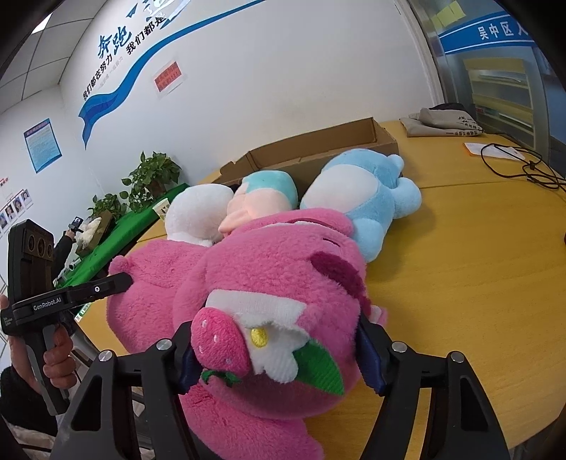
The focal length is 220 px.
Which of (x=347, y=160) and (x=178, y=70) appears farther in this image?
(x=178, y=70)

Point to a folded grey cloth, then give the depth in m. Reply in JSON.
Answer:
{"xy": [442, 120], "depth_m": 0.505}

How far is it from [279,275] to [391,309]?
5.88 inches

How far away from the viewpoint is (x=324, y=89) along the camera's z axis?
86.2 centimetres

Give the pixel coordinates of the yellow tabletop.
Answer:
(478, 276)

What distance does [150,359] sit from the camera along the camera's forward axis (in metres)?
0.062

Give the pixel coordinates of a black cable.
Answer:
(520, 166)

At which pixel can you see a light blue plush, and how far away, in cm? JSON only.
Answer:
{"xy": [368, 198], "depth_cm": 21.7}

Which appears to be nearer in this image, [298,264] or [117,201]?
[298,264]

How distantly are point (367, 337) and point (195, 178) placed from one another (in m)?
1.591

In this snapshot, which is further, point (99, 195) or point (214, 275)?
point (99, 195)

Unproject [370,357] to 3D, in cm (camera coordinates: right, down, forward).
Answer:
(3.6, 4.5, 7.3)

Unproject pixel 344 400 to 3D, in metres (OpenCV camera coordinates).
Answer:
(0.050, 0.123, 0.133)

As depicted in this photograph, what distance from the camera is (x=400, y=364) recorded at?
0.062 m

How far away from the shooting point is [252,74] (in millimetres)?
888

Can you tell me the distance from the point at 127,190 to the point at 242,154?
135.7 cm

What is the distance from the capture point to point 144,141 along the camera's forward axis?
4.319 feet

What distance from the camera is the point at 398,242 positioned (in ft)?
0.808

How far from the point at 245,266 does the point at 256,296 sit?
0.053ft

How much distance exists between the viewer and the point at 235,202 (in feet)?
1.017

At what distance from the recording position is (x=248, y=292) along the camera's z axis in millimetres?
85
